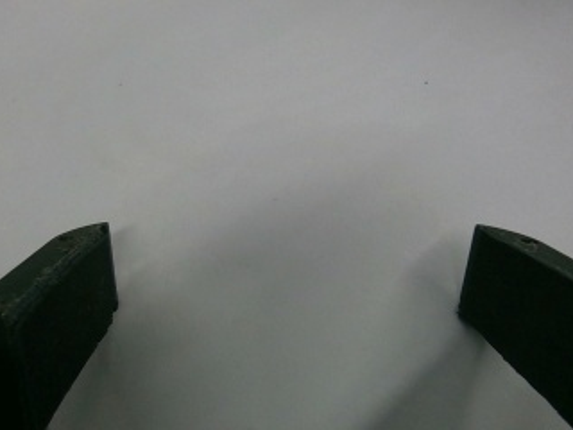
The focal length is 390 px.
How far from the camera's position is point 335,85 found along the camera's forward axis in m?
0.142

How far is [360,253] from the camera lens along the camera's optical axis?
0.113 metres

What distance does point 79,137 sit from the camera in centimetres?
12.6

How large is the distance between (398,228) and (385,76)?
61mm

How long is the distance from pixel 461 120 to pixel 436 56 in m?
0.031

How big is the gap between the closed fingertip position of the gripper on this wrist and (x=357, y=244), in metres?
0.020

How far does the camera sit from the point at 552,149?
0.438ft

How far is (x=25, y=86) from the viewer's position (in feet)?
0.441

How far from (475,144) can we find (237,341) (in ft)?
0.325

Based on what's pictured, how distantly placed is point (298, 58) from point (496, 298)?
0.352 feet

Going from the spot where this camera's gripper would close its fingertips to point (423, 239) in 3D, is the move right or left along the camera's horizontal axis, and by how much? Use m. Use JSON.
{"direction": "right", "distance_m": 0.039}

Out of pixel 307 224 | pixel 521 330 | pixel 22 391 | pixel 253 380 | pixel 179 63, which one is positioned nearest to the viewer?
pixel 22 391

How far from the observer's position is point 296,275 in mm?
109

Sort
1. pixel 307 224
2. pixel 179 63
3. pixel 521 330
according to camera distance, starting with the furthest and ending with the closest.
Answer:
pixel 179 63 → pixel 307 224 → pixel 521 330

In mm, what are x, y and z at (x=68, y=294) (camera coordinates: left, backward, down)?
(40, -68, 15)

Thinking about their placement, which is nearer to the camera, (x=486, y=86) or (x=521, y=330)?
(x=521, y=330)

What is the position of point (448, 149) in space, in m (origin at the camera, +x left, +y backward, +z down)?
(-0.053, -0.131, -0.021)

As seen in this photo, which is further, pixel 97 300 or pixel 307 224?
pixel 307 224

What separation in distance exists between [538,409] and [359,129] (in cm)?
8.9

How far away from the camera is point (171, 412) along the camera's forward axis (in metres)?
0.091

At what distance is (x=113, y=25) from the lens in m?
0.151

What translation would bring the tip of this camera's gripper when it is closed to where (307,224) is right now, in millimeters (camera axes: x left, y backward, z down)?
(-6, -2, -5)

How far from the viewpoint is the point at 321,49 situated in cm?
15.0

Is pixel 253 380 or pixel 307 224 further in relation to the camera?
pixel 307 224

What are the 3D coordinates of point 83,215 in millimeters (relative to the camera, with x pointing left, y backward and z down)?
(62, -113, 0)

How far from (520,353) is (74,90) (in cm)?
15.2

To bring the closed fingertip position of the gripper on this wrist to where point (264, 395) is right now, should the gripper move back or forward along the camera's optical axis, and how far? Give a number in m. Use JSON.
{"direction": "back", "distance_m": 0.019}
